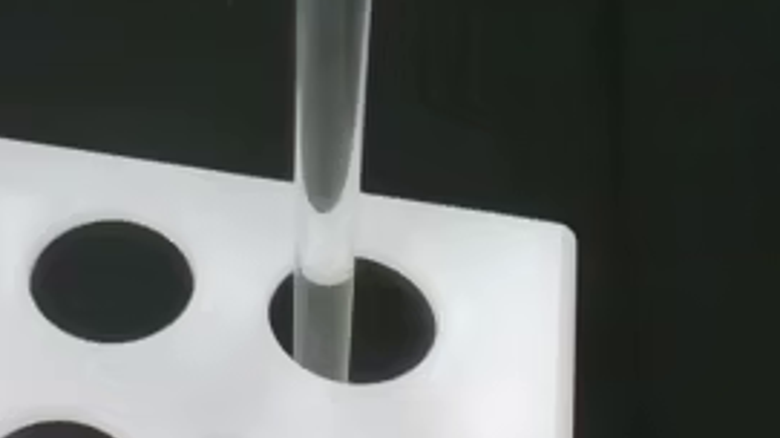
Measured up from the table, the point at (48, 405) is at eight centimetres.
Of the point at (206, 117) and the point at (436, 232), the point at (206, 117) is lower.
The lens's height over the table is twenty-seven centimetres.
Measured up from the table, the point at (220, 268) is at eight centimetres.
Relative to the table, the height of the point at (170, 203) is eight centimetres.
